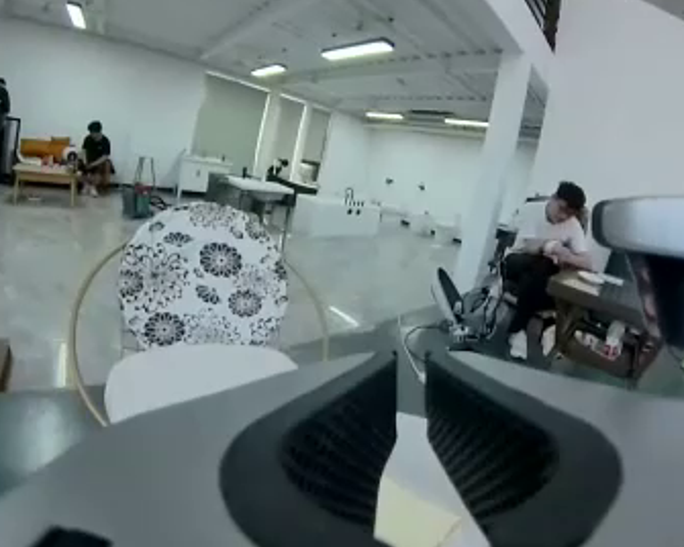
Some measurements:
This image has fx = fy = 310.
Figure out whether the surface at [250, 115] or the surface at [272, 37] is nearer the camera. surface at [272, 37]
Can you see whether the surface at [623, 90] or the surface at [550, 217] is farther from the camera? surface at [623, 90]
From where this photo was taken, how far away is the surface at [444, 288]? Use feet. Just the number. 7.1
Tell me the distance from the camera to the surface at [662, 50]. Use feet. Just the number. 5.0
Calculate the distance from the surface at [550, 217] to the surface at [272, 37]. Use feet. Just the number. 14.2
Could you estimate how far the surface at [305, 86] is from the camera? Use feet. Just the number. 15.6
